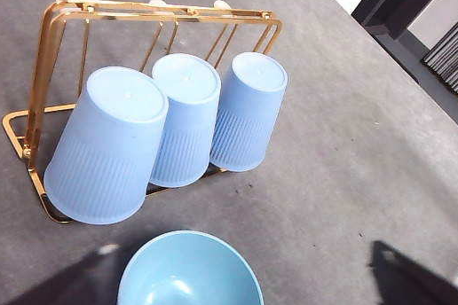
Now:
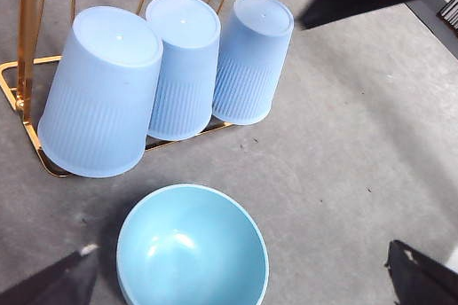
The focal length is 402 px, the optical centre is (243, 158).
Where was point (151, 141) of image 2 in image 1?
[151, 187]
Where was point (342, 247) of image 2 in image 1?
[335, 292]
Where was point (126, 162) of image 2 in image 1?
[128, 210]
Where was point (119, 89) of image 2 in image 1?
[126, 142]
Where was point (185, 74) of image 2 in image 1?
[187, 127]
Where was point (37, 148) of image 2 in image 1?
[41, 195]
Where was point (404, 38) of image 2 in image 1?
[389, 87]
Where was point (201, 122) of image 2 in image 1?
[199, 170]
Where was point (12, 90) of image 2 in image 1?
[19, 139]
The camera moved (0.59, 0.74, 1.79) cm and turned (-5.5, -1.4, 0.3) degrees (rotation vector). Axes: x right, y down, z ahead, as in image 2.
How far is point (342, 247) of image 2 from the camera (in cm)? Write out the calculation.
In image 1: (335, 292)
Lens distortion: small
Corrected for the turn = (335, 292) rotated by (5.5, 1.4, -0.3) degrees = (343, 250)
Disparity in y = 250 - 247 = 3 px, too small to triangulate
Estimated depth ≈ 44.8 cm
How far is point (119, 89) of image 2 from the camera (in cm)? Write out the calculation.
In image 1: (126, 142)
Lens distortion: small
Corrected for the turn = (126, 142) rotated by (5.5, 1.4, -0.3) degrees = (135, 104)
Disparity in x = 135 - 119 = 16 px
Pixels from centre = 135 - 243 = -108 px
Depth = (focal length × move right - pixels from centre × move ahead) / disparity = (402 × 0.59 - (-108) × 1.79) / 16 = (237.18 - (-193.32)) / 16 = 430.5 / 16 = 26.9 cm
